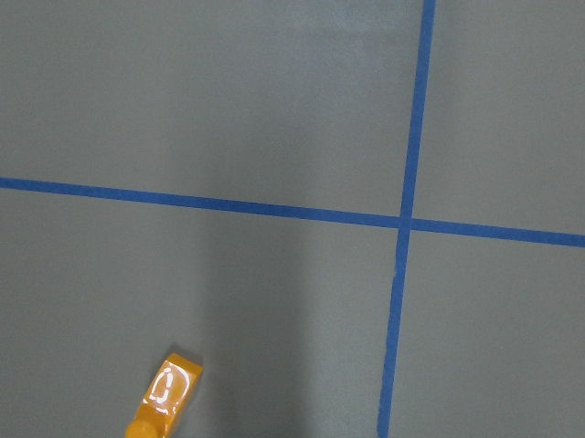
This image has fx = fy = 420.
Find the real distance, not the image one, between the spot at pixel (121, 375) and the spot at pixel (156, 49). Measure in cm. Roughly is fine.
approximately 30 centimetres
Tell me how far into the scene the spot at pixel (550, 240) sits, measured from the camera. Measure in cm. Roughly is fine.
approximately 35 centimetres
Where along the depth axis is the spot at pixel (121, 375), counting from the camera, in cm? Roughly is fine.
approximately 38 centimetres
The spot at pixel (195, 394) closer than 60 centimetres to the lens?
yes
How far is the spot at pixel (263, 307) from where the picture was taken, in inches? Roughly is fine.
approximately 15 inches
